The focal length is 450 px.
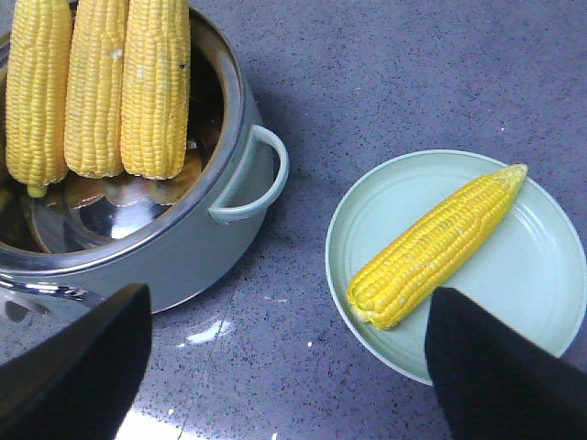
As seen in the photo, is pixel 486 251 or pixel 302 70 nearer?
pixel 486 251

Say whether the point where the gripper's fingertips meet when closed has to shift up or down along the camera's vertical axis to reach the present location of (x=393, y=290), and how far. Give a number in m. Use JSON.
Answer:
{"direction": "down", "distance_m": 0.032}

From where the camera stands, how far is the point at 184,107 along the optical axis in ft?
1.182

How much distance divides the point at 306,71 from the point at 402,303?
28.2 cm

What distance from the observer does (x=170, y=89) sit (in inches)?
13.50

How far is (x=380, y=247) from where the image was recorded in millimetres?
394

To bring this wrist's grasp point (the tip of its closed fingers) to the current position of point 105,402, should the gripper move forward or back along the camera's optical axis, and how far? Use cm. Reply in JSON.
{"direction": "back", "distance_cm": 2.7}

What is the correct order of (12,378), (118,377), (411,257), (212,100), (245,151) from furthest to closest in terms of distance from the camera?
(212,100) > (411,257) > (245,151) > (118,377) > (12,378)

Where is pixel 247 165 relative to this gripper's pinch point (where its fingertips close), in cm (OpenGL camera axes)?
(-3.3, 5.8, -19.4)

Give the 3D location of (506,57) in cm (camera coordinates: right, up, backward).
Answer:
(22.3, 15.6, -48.3)

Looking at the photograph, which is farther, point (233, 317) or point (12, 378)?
point (233, 317)

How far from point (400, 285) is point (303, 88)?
251mm

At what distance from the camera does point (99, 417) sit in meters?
0.091

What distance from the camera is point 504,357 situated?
0.279ft

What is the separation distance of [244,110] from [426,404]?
10.09 inches

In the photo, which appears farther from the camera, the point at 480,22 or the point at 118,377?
the point at 480,22

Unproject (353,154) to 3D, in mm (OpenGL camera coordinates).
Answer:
(58, 51, -448)

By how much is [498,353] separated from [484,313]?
0.018 meters

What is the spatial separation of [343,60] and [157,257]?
0.315 meters

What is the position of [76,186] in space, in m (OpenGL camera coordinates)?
(-0.193, 0.017, -0.407)

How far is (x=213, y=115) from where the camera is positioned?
38.7cm

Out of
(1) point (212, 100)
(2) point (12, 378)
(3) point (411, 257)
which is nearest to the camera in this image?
(2) point (12, 378)

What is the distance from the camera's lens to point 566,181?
0.413m

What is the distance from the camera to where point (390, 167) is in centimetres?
40.7

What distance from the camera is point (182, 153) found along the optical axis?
0.374m

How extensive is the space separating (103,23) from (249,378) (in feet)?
0.971

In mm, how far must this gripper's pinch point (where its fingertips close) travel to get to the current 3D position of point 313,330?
269
